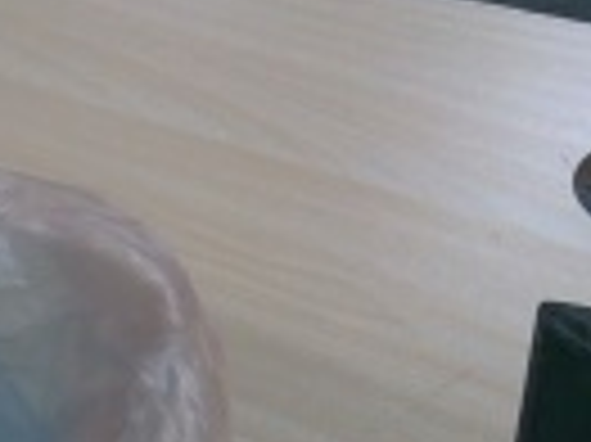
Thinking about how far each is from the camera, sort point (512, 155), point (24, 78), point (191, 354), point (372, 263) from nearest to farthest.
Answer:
point (191, 354)
point (372, 263)
point (512, 155)
point (24, 78)

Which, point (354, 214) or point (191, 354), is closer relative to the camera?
point (191, 354)

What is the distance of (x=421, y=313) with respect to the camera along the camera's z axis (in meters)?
0.32

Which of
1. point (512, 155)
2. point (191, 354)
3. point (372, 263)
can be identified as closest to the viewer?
point (191, 354)

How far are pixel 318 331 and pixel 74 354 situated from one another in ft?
0.55

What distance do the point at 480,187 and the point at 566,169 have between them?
0.097 feet

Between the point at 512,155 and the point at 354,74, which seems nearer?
the point at 512,155

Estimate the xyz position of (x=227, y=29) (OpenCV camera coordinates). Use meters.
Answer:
(-0.030, -0.080, 0.421)

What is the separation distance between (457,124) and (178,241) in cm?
11.4

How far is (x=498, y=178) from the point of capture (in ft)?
1.19

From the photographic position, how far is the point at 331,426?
0.946ft

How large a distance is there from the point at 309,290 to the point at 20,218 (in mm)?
188

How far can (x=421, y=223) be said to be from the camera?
345mm

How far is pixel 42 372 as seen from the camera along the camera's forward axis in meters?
0.16

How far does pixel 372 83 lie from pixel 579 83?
73 millimetres

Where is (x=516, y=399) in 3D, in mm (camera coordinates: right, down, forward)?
(61, 51, 297)

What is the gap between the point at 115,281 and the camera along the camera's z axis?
136mm

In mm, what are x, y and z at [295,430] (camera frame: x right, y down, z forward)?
(-1, 60, 286)

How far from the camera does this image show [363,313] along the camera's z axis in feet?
1.04

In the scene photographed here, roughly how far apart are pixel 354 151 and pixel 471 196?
44 mm

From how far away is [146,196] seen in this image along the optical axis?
35.0 centimetres

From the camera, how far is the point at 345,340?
1.014ft
